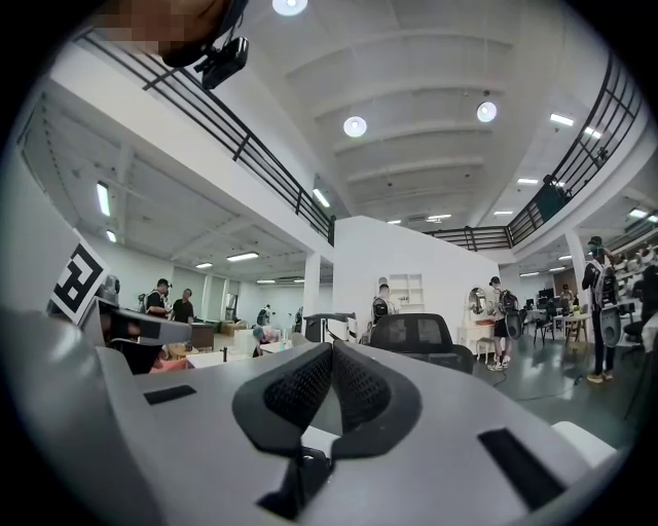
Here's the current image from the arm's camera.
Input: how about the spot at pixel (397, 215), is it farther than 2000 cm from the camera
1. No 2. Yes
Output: 1
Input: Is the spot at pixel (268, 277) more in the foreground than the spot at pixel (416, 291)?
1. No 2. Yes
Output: 1
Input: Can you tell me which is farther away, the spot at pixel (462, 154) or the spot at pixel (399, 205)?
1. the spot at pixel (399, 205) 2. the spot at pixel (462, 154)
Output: 1
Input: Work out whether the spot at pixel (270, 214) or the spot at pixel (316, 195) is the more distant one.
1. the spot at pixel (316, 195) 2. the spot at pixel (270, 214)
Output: 1
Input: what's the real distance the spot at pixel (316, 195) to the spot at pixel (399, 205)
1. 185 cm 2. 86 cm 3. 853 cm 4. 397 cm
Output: 4
